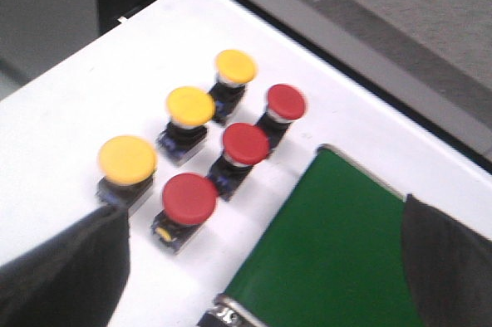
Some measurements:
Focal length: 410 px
how far do the fingers have to go forward to get to the yellow button at [126, 158]
(Unit: millimetres) Leave out the unit.
Answer: 164
how far ahead along the gripper direction is the red button at [189, 193]
(Unit: millimetres) Leave out the unit.
Answer: 155
Please say whether the yellow button at [126, 158] lies to the right of the robot's hand. Answer yes or no.
Answer: No
lateral delta fingertips to the red button at [189, 193]
(Unit: millimetres) Leave out the unit. Count right as positive.
Answer: -51
